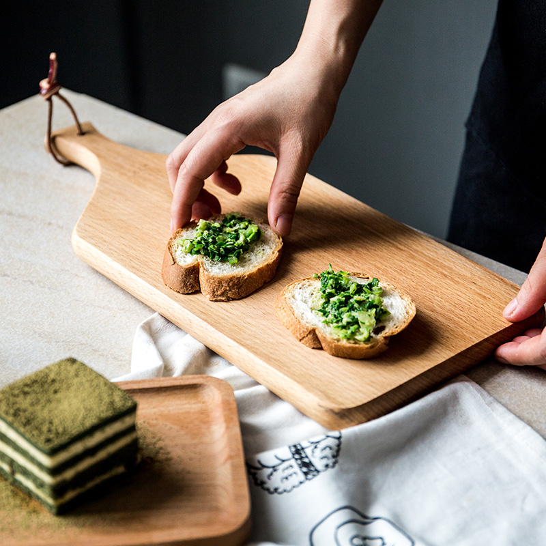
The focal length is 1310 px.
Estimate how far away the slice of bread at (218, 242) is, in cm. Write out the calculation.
Endpoints: (163, 257), (280, 257)
True size ≈ 7.8 cm
Size in the image = 280 − 163 = 117 px
Distance from the camera = focal length × true size ÷ size in the image = 1310 × 7.8 ÷ 117 = 87.3 cm
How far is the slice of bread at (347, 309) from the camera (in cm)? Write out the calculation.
Endpoints: (281, 291), (399, 332)
True size ≈ 8.0 cm
Size in the image = √((399 − 281)² + (332 − 291)²) = 125 px
Distance from the camera = focal length × true size ÷ size in the image = 1310 × 8.0 ÷ 125 = 83.8 cm
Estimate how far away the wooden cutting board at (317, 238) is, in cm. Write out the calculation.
Endpoints: (52, 136), (475, 364)
True size ≈ 32.8 cm
Size in the image = √((475 − 52)² + (364 − 136)²) = 481 px
Distance from the camera = focal length × true size ÷ size in the image = 1310 × 32.8 ÷ 481 = 89.3 cm
